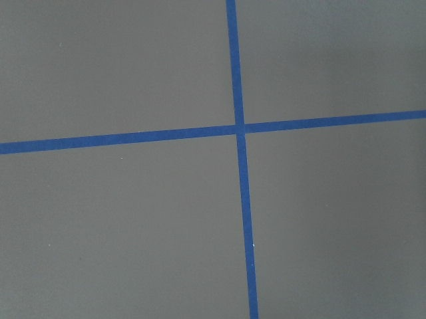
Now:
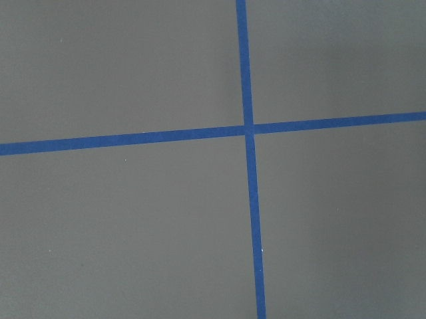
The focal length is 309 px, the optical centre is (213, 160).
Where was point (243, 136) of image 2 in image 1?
[235, 135]
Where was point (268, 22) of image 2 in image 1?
[258, 27]
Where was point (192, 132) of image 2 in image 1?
[185, 132]
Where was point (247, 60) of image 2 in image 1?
[238, 62]
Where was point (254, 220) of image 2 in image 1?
[246, 216]
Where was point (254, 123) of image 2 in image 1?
[245, 122]
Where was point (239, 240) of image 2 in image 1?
[231, 236]
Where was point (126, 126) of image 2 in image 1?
[122, 126]
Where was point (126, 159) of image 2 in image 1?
[122, 158]
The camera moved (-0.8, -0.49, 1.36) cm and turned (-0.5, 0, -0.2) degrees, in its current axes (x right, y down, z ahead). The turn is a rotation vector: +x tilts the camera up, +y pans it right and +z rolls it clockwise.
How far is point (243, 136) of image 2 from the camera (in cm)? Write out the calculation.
Same point in image 1: (235, 135)
Lens distortion: small
With the camera's turn undone = (235, 135) rotated by (0.5, 0, 0.2) degrees = (235, 132)
Parallax in x = 235 − 243 = -8 px, too small to triangulate
Depth ≈ 31.9 cm
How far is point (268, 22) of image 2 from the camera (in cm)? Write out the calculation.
Same point in image 1: (258, 27)
Lens distortion: small
With the camera's turn undone = (258, 27) rotated by (0.5, 0, 0.2) degrees = (259, 24)
Parallax in x = 259 − 268 = -9 px, too small to triangulate
Depth ≈ 31.4 cm
